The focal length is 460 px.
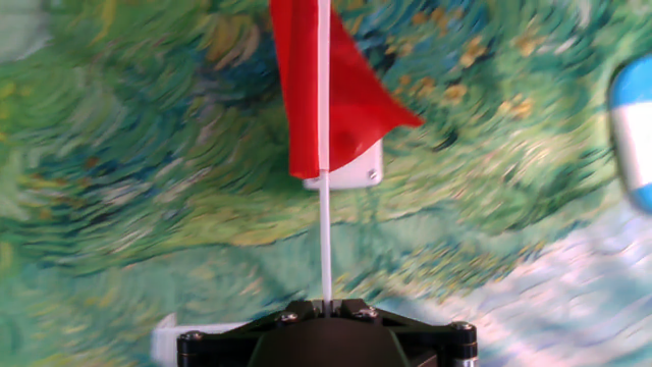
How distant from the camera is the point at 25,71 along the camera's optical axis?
0.47m

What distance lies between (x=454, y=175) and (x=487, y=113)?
0.258 ft

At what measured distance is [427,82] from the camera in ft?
1.66

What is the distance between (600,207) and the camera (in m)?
0.52

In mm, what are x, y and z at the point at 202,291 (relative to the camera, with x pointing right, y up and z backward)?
(-133, -105, -478)

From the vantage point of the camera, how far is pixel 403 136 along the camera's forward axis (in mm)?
501

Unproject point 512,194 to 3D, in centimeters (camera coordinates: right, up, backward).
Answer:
(20.2, -0.5, -51.1)

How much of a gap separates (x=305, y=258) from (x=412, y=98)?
0.21 meters

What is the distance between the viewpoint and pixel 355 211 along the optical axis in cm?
49.5

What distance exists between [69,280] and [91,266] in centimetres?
2.5

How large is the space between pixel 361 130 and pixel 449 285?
0.21m

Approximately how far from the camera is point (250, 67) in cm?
48.8

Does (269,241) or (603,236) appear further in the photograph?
(603,236)

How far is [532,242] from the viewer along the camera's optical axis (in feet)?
1.68

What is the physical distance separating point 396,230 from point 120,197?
29.0cm

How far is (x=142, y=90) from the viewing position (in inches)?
18.74

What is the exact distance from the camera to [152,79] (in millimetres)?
477

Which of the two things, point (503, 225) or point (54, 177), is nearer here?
point (54, 177)

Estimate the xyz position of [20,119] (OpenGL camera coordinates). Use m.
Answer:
(-0.313, 0.071, -0.465)

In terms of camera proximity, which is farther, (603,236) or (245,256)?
(603,236)

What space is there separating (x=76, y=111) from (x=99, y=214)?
10.7 centimetres
